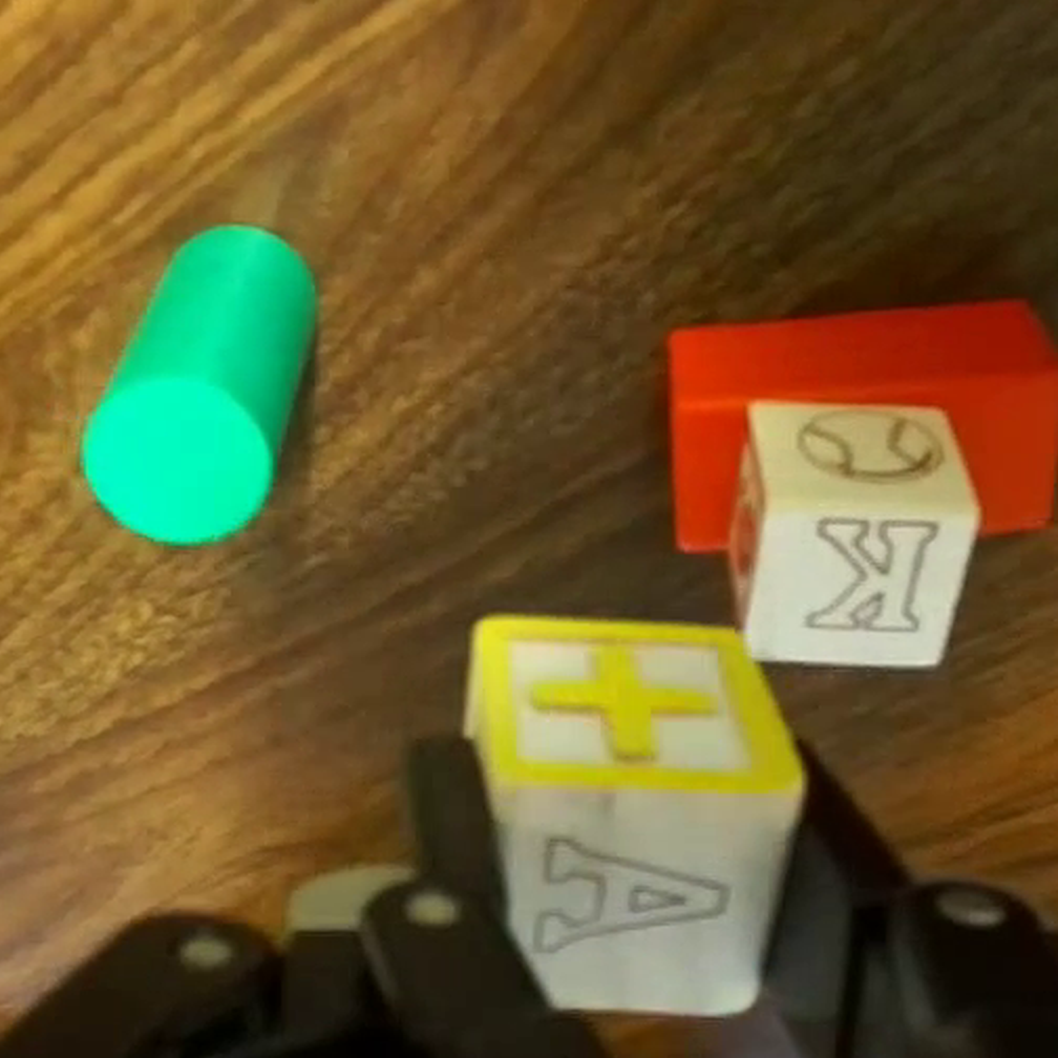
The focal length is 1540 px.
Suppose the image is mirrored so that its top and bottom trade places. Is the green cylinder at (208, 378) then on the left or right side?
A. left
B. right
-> A. left
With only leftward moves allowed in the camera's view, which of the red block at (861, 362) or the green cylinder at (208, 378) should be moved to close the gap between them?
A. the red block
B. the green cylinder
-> A. the red block
